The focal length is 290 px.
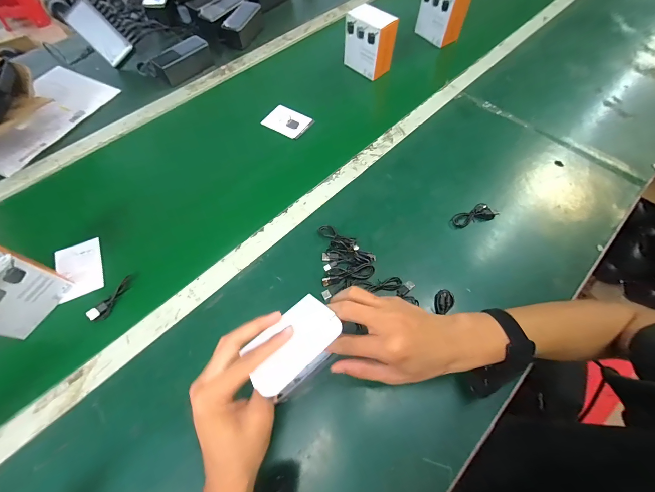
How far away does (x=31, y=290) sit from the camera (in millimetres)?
399

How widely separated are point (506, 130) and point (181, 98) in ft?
2.305

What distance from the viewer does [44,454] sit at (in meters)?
0.348

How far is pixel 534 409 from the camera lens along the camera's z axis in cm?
54.6

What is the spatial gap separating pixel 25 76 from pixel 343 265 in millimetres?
709

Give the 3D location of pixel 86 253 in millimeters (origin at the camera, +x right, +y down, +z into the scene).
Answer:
(-406, 12, 484)

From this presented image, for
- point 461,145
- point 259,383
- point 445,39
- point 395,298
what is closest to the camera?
point 259,383

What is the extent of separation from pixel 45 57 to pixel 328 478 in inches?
43.64

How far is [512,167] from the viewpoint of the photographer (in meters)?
0.549

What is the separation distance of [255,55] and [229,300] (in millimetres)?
631

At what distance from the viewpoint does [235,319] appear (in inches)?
16.98

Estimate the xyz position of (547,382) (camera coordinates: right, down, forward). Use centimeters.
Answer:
(41.0, 25.3, 53.4)

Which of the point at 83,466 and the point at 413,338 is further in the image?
the point at 83,466

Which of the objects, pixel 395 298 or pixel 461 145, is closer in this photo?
pixel 395 298

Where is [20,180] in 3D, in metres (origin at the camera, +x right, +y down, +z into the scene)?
(-0.562, -0.119, 0.526)

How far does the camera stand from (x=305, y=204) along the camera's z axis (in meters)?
0.516

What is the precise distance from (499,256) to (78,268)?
27.25 inches

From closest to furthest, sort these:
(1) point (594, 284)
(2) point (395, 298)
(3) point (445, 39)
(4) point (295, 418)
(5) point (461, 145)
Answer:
(2) point (395, 298) < (4) point (295, 418) < (5) point (461, 145) < (3) point (445, 39) < (1) point (594, 284)

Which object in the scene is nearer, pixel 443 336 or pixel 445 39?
pixel 443 336

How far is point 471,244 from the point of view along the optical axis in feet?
1.628

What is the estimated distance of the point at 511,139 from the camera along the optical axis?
0.575 metres

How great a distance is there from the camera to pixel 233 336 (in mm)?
293

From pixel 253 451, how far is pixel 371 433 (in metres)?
0.180
